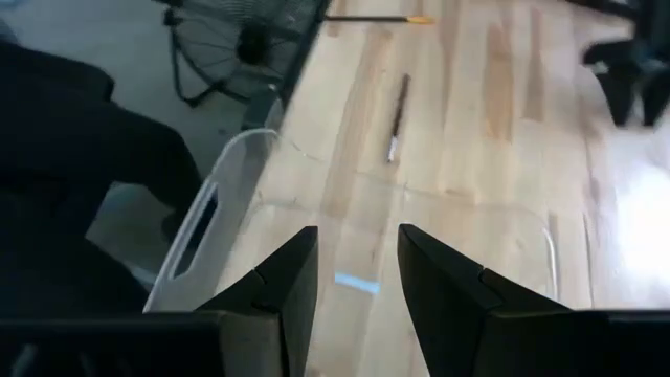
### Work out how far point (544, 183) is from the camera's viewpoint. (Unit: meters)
0.400 m.

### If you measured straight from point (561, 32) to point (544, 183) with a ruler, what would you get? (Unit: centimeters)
29.1 cm.

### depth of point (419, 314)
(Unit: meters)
0.088 m.

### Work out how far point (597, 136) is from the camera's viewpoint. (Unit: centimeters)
44.3 cm.

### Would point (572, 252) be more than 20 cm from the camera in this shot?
Yes.

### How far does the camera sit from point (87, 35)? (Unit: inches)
56.2 in.

